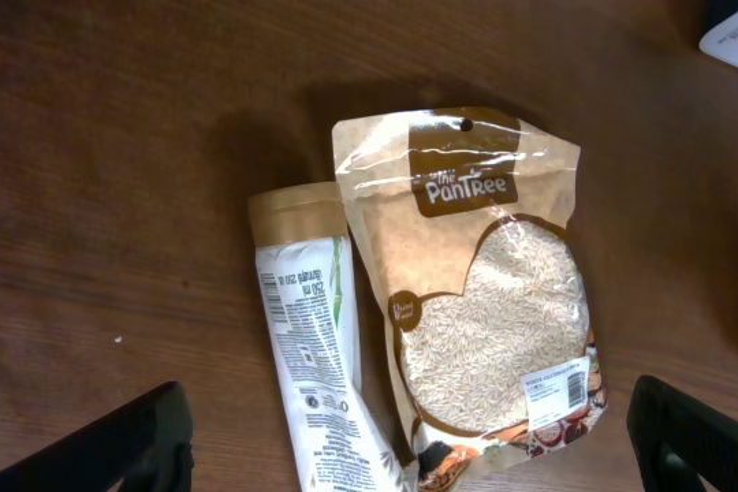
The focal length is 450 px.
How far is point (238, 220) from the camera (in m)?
0.247
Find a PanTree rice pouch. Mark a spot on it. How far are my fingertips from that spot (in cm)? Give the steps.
Where the fingertips would meet: at (407, 404), depth: about 9.5 cm
PanTree rice pouch: at (455, 176), depth: about 27.3 cm
Forward = object depth - fingertip depth = 27.3 - 9.5 = 17.8 cm
Right of the fingertips: about 2.8 cm
Down from the fingertips: about -7.7 cm
Distance = sqrt(forward^2 + right^2 + down^2) = sqrt(17.8^2 + 2.8^2 + (-7.7)^2) = 19.6 cm
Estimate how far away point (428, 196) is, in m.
0.269
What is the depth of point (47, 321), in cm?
21.9
